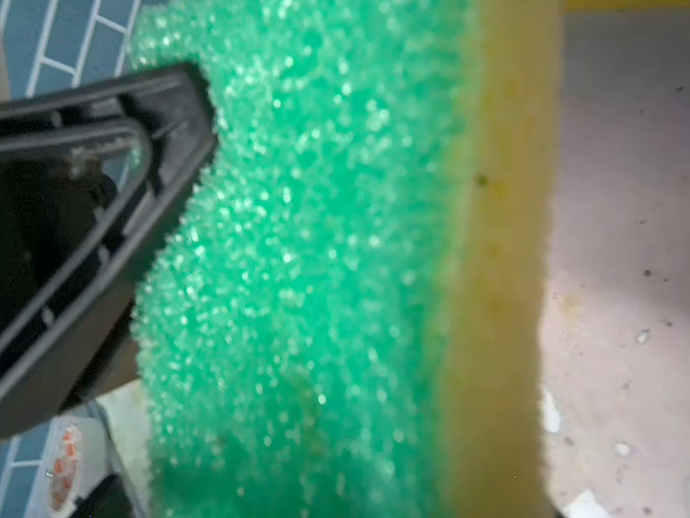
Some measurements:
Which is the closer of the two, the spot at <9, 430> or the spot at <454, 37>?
the spot at <454, 37>
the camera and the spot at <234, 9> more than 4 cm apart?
yes
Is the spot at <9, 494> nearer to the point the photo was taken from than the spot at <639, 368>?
no
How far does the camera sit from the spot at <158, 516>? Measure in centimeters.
7.7 cm
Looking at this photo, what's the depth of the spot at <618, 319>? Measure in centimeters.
18.7 cm
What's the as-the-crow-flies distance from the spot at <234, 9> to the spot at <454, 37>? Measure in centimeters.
3.0 cm
